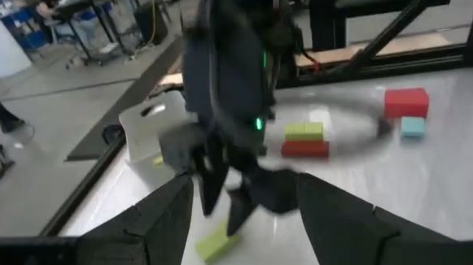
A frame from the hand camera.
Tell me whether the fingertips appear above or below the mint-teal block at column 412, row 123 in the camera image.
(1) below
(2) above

(1) below

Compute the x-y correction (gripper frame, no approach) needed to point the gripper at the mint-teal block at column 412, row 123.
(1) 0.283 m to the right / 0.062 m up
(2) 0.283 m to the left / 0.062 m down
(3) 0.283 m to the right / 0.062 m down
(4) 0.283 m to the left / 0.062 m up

(3) 0.283 m to the right / 0.062 m down

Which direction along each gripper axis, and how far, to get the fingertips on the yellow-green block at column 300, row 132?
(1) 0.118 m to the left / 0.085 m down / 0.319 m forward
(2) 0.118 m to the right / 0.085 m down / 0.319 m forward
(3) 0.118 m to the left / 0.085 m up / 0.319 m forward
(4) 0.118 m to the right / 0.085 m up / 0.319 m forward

(2) 0.118 m to the right / 0.085 m down / 0.319 m forward

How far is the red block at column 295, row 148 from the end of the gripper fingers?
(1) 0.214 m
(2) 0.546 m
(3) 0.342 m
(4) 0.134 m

(3) 0.342 m

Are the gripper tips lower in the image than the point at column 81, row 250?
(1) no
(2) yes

(1) no

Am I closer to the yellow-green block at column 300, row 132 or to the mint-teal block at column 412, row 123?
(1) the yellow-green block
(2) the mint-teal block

(1) the yellow-green block

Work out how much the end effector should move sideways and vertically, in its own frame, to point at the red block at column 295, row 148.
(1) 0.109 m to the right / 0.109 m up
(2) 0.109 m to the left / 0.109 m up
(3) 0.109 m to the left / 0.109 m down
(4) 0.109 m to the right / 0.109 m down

(4) 0.109 m to the right / 0.109 m down

